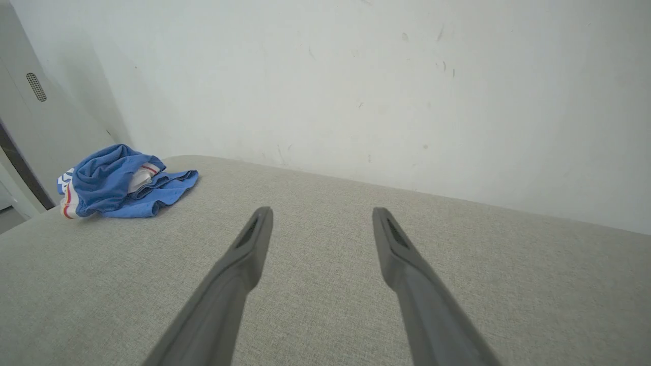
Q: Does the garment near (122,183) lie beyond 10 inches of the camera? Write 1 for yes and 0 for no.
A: 1
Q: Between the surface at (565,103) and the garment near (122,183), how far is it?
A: 30.3 inches
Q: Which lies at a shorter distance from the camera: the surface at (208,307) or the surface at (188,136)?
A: The surface at (208,307)
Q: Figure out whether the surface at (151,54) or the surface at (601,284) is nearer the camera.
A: The surface at (601,284)
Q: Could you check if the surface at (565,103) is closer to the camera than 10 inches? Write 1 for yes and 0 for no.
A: 0
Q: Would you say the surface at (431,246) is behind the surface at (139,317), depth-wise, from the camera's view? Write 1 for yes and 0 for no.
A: 1
